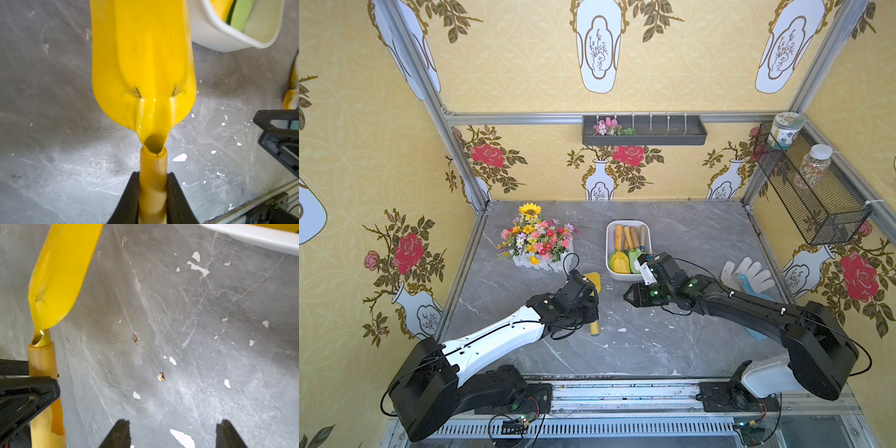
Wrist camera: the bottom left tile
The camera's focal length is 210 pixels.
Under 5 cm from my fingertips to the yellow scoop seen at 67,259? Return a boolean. false
